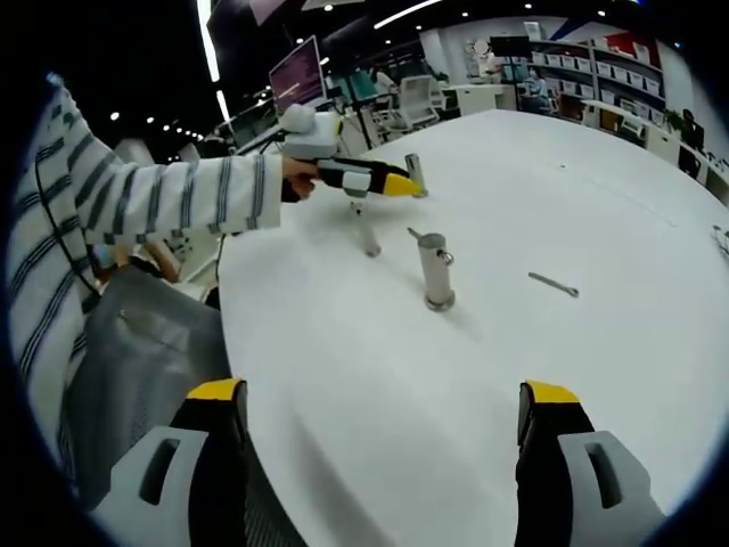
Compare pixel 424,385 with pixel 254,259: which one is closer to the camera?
pixel 424,385
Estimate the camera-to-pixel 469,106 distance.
about 244.0cm
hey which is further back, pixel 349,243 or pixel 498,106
pixel 498,106
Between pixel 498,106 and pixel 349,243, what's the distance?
about 378.3cm
